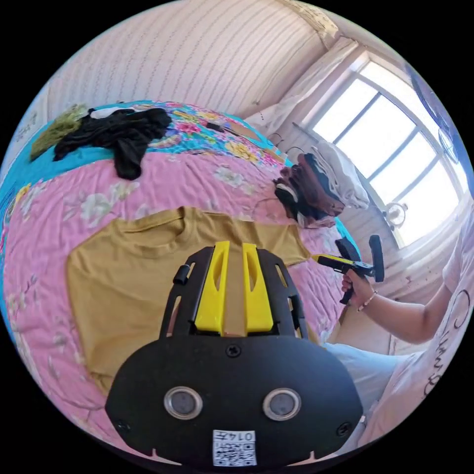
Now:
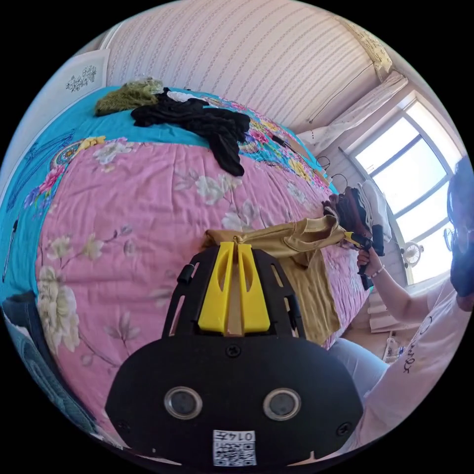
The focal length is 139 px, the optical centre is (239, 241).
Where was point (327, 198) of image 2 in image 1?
[279, 175]
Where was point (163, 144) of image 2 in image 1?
[68, 173]
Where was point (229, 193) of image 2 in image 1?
[118, 204]
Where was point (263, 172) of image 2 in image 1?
[179, 163]
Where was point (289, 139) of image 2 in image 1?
[233, 124]
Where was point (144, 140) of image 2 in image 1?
[55, 174]
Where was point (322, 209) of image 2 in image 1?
[273, 188]
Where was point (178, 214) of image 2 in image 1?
[63, 249]
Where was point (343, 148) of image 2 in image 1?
[298, 122]
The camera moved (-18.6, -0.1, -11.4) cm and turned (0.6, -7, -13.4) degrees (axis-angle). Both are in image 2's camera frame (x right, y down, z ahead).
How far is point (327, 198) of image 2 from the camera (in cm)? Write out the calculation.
Match in image 1: (279, 175)
Lens distortion: too large to triangulate
Depth ≈ 82.8 cm
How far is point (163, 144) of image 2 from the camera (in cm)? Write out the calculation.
Match in image 1: (68, 173)
Lens distortion: too large to triangulate
Depth ≈ 34.4 cm
